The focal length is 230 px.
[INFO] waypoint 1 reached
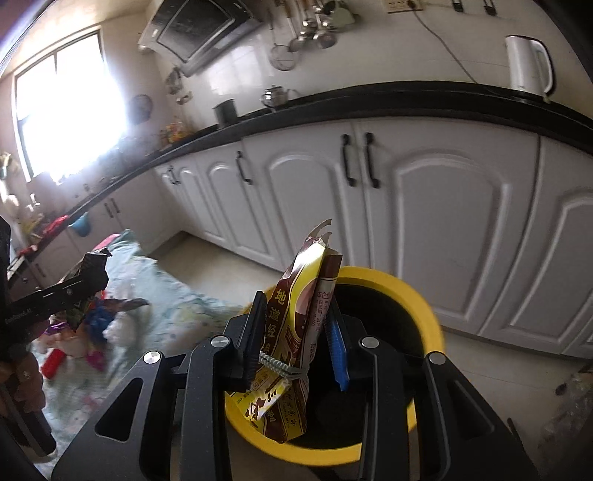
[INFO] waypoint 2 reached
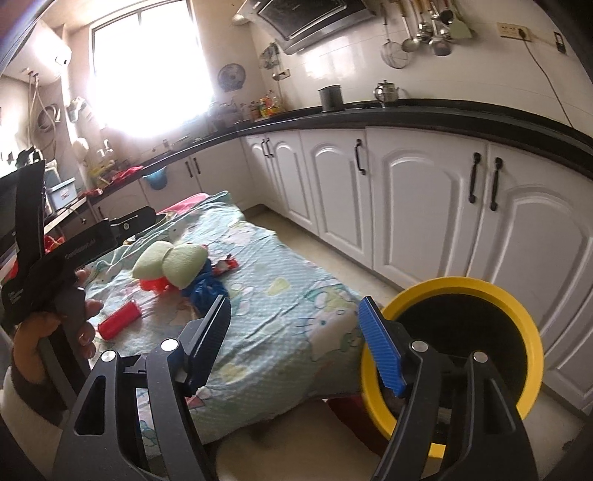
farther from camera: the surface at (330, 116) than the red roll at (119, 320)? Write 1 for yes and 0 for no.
1
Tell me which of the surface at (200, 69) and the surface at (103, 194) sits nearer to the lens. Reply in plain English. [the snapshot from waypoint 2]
Of the surface at (200, 69) and the surface at (103, 194), the camera is closer to the surface at (103, 194).
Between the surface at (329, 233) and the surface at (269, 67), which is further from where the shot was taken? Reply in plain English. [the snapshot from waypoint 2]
Of the two, the surface at (269, 67) and the surface at (329, 233), the farther is the surface at (269, 67).
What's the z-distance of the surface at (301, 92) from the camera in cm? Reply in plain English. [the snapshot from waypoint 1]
The surface at (301, 92) has a depth from the camera of 101 cm.
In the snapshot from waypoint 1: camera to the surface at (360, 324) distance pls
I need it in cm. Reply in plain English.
The z-distance from the camera to the surface at (360, 324) is 9 cm.
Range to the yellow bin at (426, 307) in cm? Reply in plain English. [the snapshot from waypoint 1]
The camera is separated from the yellow bin at (426, 307) by 23 cm.
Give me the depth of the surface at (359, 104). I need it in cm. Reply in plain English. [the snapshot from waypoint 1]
Looking through the camera, the surface at (359, 104) is about 38 cm away.
